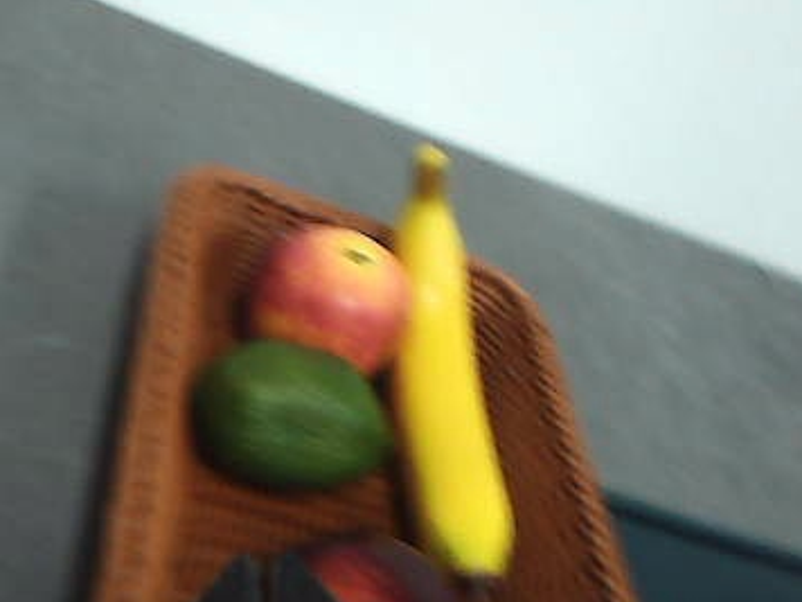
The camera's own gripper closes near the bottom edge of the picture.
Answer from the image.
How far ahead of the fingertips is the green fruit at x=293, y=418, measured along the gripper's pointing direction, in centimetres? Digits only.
24.0
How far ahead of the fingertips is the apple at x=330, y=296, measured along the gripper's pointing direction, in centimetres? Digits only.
29.5
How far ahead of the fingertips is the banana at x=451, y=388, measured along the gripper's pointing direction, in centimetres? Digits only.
29.4
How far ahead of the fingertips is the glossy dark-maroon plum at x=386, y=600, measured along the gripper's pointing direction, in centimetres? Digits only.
16.4
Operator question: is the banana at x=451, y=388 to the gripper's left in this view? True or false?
False
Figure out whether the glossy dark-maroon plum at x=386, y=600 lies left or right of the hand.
right
